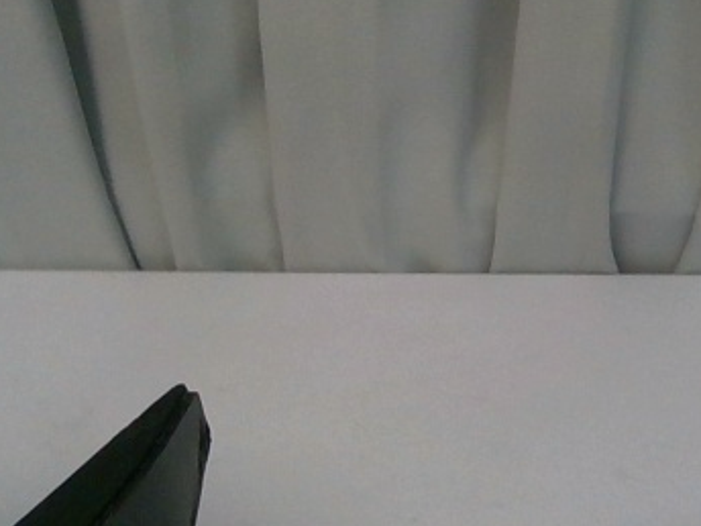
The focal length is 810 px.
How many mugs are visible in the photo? None
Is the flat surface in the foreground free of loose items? Yes
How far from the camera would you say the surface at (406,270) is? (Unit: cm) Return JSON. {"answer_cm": 56.0}
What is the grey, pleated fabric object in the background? A curtain
